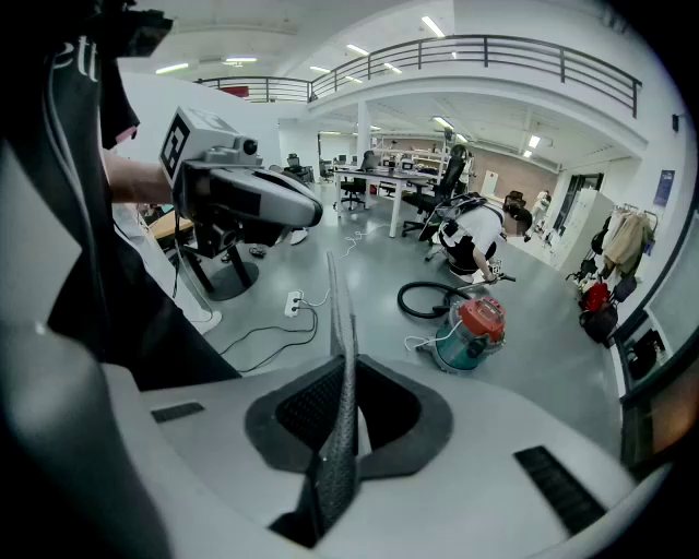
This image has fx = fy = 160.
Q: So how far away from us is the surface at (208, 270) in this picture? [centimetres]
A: Depth: 154.8 cm.
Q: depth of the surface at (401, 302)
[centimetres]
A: 123.0 cm or so.
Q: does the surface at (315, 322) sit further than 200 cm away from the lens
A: no
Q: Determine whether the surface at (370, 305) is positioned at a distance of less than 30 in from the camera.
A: no
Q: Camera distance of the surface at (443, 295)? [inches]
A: Somewhere near 52.6 in.
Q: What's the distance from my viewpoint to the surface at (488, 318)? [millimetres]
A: The surface at (488, 318) sits about 610 mm away.
